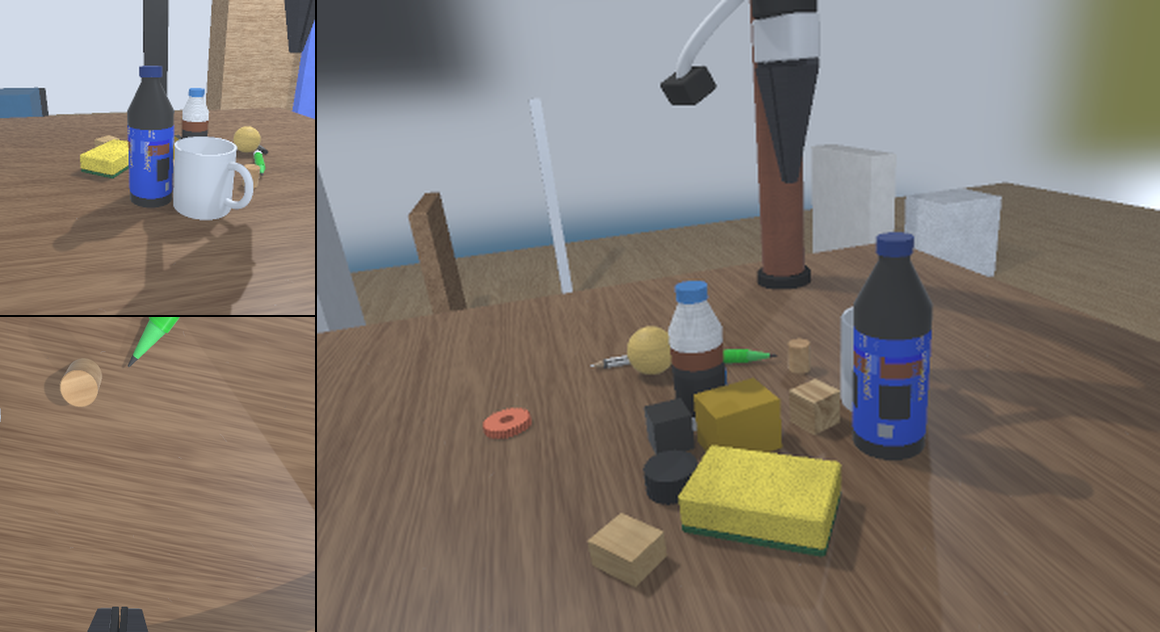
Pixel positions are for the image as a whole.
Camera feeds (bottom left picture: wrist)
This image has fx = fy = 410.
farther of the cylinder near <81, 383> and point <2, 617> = point <2, 617>
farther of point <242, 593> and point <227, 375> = point <242, 593>
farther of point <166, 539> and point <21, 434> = point <166, 539>
